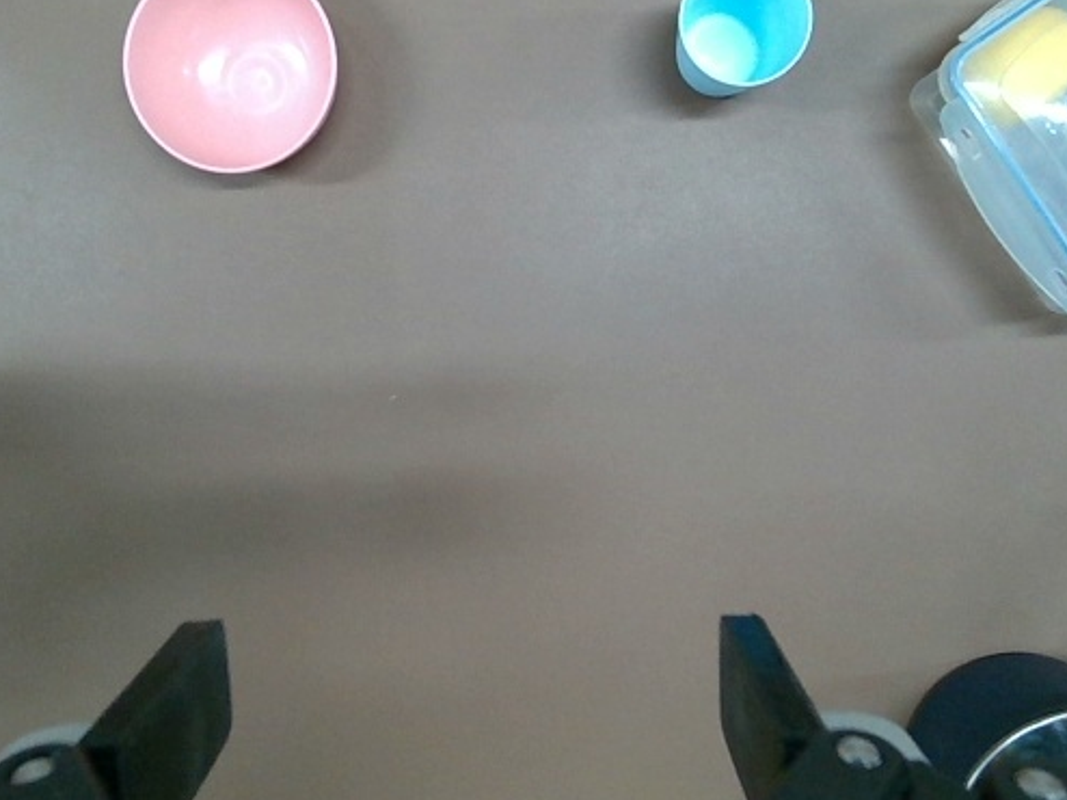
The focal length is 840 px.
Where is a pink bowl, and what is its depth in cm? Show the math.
Pixel: (232, 40)
Endpoints: (124, 62), (335, 62)
Apparent size = 335 − 124 = 211 px
Physical size ≈ 13.3 cm
Depth = focal length × physical size / apparent size = 840 × 13.3 / 211 = 52.9 cm
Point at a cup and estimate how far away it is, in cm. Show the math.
Pixel: (746, 22)
Endpoints: (679, 24), (811, 24)
Apparent size = 811 − 679 = 132 px
Physical size ≈ 8.4 cm
Depth = focal length × physical size / apparent size = 840 × 8.4 / 132 = 53.5 cm
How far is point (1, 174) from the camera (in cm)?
57.6
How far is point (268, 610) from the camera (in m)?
0.591
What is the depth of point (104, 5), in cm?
56.6
